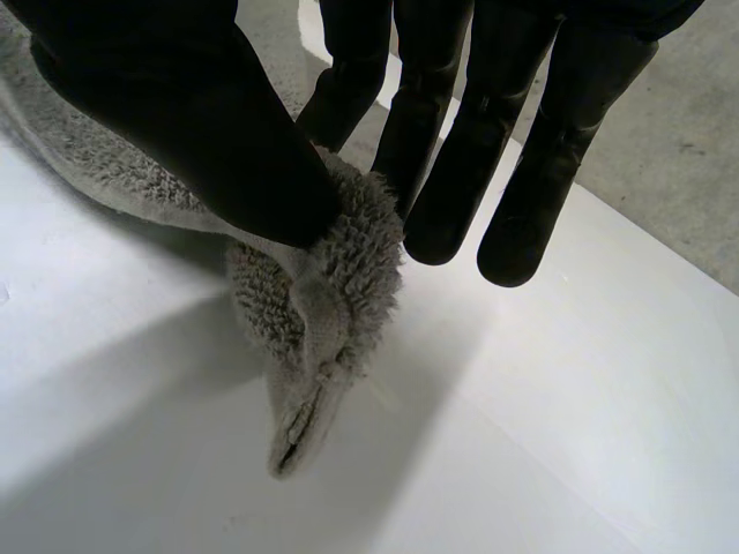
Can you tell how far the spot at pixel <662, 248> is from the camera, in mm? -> 571 millimetres.
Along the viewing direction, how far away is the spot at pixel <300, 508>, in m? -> 0.122 metres.
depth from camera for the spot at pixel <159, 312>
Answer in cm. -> 14.2 centimetres.
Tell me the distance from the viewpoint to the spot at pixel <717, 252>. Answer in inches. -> 22.8 inches.
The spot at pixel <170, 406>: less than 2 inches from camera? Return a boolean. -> False
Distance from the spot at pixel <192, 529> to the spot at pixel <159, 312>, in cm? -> 6.4 centimetres.
